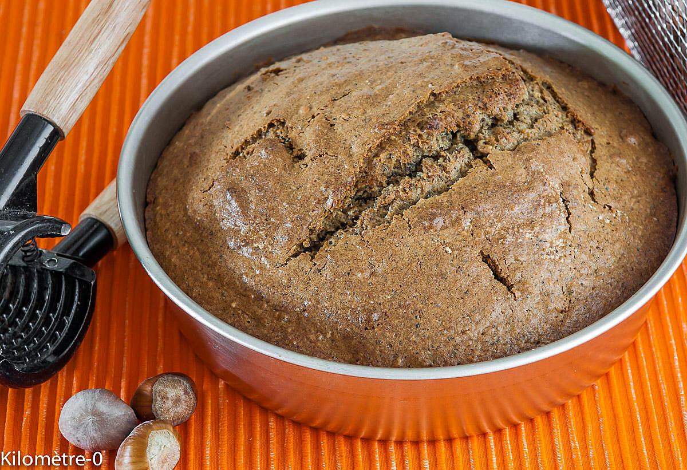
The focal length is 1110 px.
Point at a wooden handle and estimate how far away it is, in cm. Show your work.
Location: (107, 212)
Opposite edges: (100, 192), (118, 247)
Size in pixels = √((118 - 100)² + (247 - 192)²) = 58 px
True size ≈ 2.0 cm
Depth = focal length × true size / size in pixels = 1110 × 2.0 / 58 = 38.3 cm
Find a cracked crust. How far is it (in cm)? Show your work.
Location: (413, 202)
Opposite edges: (150, 206), (673, 194)
Size in pixels = √((673 - 150)² + (206 - 194)²) = 523 px
True size ≈ 16.3 cm
Depth = focal length × true size / size in pixels = 1110 × 16.3 / 523 = 34.6 cm
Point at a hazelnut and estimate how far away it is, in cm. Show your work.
Location: (96, 419)
Opposite edges: (59, 419), (137, 421)
Size in pixels = √((137 - 59)² + (421 - 419)²) = 78 px
True size ≈ 2.4 cm
Depth = focal length × true size / size in pixels = 1110 × 2.4 / 78 = 34.2 cm
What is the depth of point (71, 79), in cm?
35.8
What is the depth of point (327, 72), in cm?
37.4
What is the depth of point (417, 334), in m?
0.328
